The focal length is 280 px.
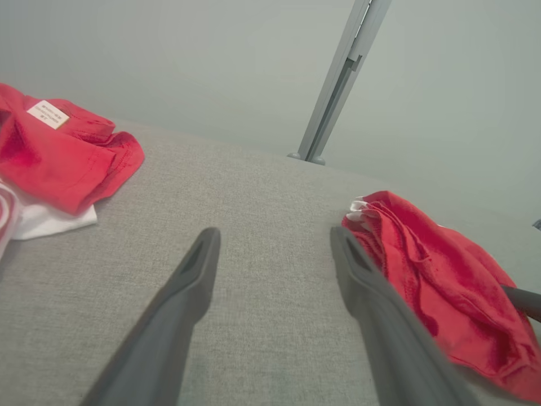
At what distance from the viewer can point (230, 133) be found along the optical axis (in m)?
0.70

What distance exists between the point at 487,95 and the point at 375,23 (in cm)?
37.1

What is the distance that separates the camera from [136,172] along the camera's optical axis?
10.74 inches

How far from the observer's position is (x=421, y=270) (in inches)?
8.45

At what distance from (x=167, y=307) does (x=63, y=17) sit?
69.2 cm

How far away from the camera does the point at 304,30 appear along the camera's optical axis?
57.7cm

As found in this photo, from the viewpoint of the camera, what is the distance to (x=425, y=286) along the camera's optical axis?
20.8cm

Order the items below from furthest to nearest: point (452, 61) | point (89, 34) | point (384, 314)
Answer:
point (452, 61) → point (89, 34) → point (384, 314)

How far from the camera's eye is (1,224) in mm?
162

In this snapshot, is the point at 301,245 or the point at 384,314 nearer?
the point at 384,314

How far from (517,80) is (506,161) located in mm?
257

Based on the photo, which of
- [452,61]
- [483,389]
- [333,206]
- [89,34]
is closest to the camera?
[483,389]

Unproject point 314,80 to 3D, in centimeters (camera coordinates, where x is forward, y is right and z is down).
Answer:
(64.0, 10.1, -28.0)

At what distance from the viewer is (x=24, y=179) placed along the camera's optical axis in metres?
0.18

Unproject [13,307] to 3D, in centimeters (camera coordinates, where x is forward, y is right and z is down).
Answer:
(15.1, -14.4, 5.8)

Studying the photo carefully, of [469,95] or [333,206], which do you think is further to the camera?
[469,95]

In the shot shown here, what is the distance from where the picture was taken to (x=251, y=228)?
0.831ft

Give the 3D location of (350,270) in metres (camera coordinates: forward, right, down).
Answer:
(0.081, 0.024, 0.021)

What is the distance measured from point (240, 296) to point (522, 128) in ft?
3.21

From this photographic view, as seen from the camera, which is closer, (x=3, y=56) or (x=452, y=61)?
(x=3, y=56)

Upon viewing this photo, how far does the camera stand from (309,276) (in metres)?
0.23

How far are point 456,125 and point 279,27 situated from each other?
0.54 meters

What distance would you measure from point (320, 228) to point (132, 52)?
1.805ft
